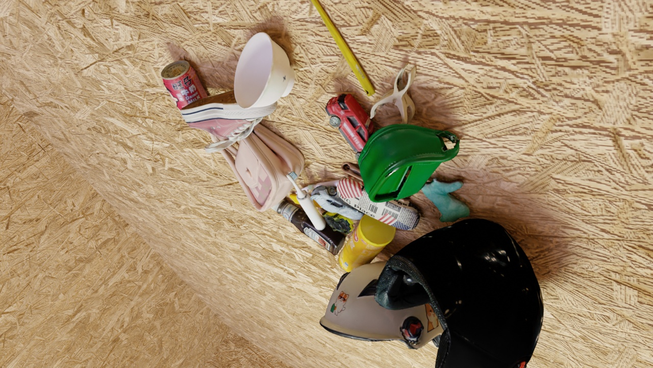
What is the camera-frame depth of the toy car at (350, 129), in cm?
71.9
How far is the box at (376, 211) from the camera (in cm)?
85.3
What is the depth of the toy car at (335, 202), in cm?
93.5
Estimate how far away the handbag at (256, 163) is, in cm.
99.3
